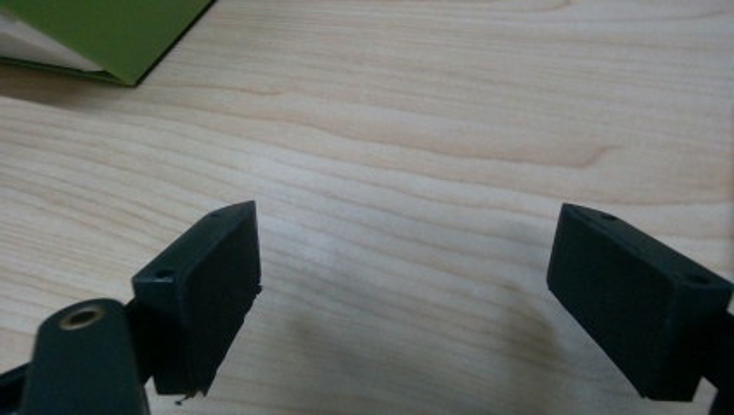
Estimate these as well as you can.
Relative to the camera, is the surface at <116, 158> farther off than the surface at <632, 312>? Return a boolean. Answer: True
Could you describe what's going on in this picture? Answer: Two dark gripper fingers are held apart over a pale, wood-grained surface, with nothing between them. Part of a green box-like object shows in the top left corner, and the rest of the surface is mostly bare.
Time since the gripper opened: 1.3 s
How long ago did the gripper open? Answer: The gripper opened 1.3 s ago.
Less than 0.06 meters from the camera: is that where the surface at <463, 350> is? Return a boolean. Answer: False
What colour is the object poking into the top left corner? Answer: It is green, with something whitish showing inside.
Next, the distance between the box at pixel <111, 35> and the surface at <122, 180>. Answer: ~0.064 meters.
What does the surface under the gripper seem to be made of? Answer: It looks like wood, or a wood-effect laminate, with a pale grain.
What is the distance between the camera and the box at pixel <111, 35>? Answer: ~0.158 meters.
